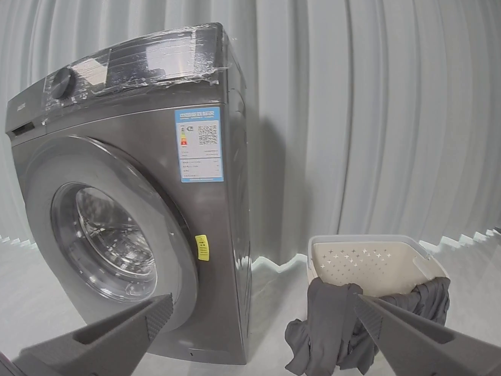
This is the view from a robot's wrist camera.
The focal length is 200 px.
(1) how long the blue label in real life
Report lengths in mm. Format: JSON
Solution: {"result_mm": 109}
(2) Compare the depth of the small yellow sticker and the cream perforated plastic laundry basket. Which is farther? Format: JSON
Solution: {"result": "cream perforated plastic laundry basket"}
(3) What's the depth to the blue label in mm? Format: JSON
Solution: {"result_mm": 276}
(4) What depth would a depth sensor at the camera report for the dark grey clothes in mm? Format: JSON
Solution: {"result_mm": 383}
